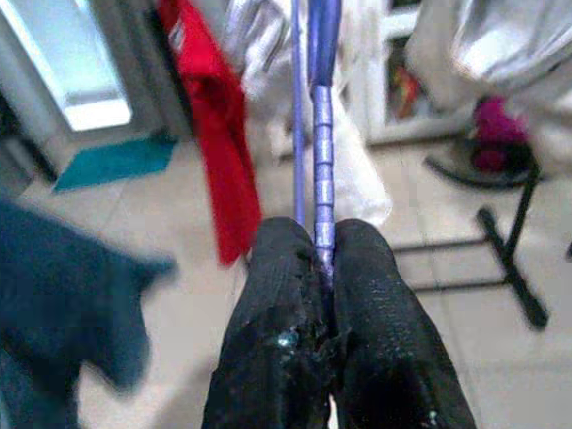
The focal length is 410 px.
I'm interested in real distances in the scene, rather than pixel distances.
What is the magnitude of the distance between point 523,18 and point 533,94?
4.76 inches

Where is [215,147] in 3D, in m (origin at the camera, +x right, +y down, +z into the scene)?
(-0.111, -0.106, 0.640)

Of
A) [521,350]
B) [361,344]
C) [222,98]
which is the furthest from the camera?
[521,350]

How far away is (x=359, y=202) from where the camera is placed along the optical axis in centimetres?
62.4

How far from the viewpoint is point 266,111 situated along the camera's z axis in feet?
2.125

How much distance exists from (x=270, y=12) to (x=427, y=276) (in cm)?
73.6

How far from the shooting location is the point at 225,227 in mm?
757

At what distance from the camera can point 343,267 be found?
75 millimetres

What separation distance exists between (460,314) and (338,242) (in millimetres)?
930

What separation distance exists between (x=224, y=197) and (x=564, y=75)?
0.550 metres

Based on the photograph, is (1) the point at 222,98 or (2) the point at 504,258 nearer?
(1) the point at 222,98

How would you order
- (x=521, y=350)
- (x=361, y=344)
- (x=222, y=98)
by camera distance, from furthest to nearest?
1. (x=521, y=350)
2. (x=222, y=98)
3. (x=361, y=344)

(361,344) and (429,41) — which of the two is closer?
(361,344)

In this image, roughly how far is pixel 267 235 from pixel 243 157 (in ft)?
2.014

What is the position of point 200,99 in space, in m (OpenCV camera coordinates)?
(-0.123, -0.165, 0.580)

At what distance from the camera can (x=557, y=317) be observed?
2.803 feet

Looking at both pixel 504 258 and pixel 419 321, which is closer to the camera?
pixel 419 321

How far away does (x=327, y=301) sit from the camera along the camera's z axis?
73 mm

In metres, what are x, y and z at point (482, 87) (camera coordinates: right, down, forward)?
(0.309, -0.200, 0.629)

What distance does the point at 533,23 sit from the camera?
60.2 centimetres

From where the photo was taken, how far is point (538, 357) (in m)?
0.811

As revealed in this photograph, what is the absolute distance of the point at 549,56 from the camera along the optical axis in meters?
0.546

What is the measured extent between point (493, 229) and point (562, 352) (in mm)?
338
